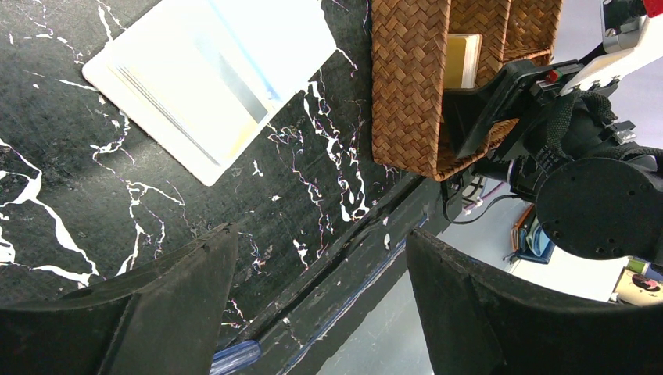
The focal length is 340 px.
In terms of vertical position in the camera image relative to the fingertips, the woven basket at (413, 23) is further up.
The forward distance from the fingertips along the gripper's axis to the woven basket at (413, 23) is 20.1cm.
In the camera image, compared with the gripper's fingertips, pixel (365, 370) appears lower.
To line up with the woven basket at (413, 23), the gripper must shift right.
